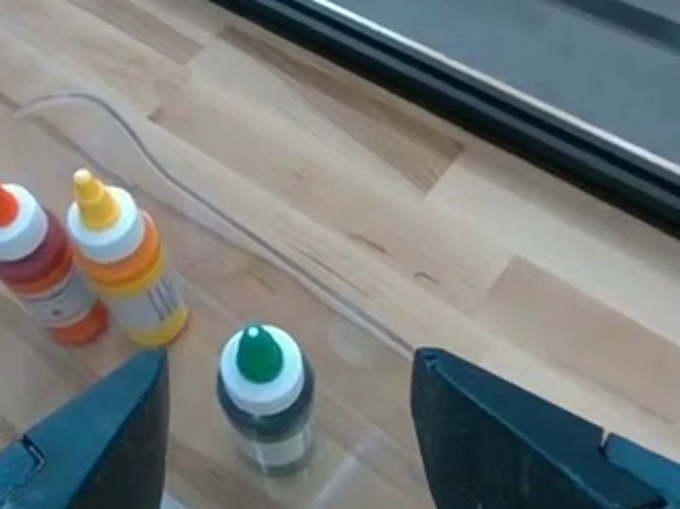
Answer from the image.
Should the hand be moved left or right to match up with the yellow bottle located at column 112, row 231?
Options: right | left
left
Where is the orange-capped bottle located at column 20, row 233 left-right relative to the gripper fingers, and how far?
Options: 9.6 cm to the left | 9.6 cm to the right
9.6 cm to the left
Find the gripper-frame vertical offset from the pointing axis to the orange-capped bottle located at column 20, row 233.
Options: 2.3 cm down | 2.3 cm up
2.3 cm down
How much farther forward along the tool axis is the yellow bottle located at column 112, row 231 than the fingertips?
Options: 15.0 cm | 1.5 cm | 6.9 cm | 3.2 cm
15.0 cm
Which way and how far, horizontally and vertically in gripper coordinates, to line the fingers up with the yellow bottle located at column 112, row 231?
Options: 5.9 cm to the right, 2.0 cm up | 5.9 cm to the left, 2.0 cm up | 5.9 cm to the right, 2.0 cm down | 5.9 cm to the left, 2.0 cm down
5.9 cm to the left, 2.0 cm down
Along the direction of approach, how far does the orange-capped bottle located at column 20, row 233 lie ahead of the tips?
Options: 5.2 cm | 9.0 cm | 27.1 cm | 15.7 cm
15.7 cm
